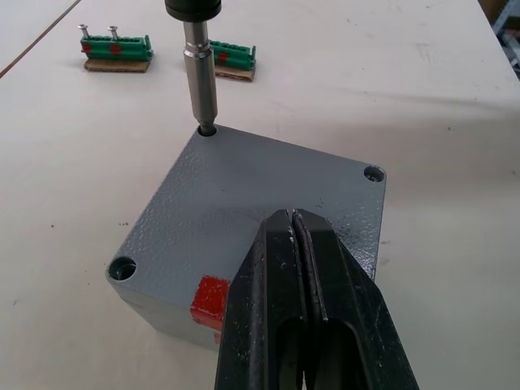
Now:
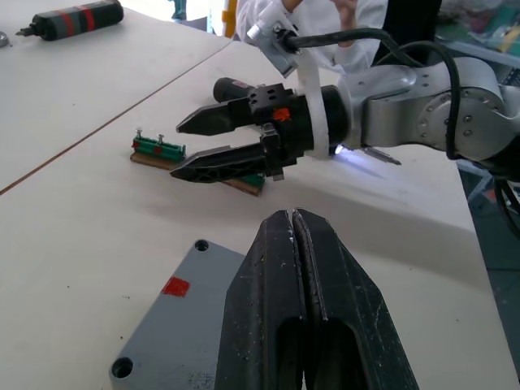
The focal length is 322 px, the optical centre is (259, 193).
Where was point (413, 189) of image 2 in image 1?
[433, 42]
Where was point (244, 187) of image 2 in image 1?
[233, 73]
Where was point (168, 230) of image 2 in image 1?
[153, 140]
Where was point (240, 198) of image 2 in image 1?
[232, 88]
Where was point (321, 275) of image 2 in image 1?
on the gripper
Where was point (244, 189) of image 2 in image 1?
[233, 76]
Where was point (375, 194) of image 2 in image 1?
[390, 55]
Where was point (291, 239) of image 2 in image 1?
on the gripper
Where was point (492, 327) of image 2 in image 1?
out of view
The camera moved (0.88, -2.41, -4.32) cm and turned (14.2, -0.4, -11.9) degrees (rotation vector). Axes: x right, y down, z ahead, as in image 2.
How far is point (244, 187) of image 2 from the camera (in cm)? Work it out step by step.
Same point in image 1: (233, 73)
Lens distortion: small
Corrected for the turn = (233, 73) rotated by (-14.2, 0.4, 11.9) degrees = (253, 155)
Shift in y = 155 - 187 = -32 px
Pixels from centre = 155 - 193 = -38 px
Depth = (focal length * move down - pixels from centre * move ahead) / shift = (322 * (-2.41) - (-38) * (-4.32)) / (-32) = (-776.02 - 164.16) / (-32) = -940.18 / (-32) = 29.4 cm
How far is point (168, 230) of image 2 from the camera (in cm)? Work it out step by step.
Same point in image 1: (153, 140)
Lens distortion: small
Corrected for the turn = (153, 140) rotated by (-14.2, 0.4, 11.9) degrees = (162, 200)
Shift in y = 200 - 230 = -30 px
Pixels from centre = 200 - 193 = 7 px
Depth = (focal length * move down - pixels from centre * move ahead) / shift = (322 * (-2.41) - 7 * (-4.32)) / (-30) = (-776.02 - (-30.24)) / (-30) = -745.78 / (-30) = 24.9 cm
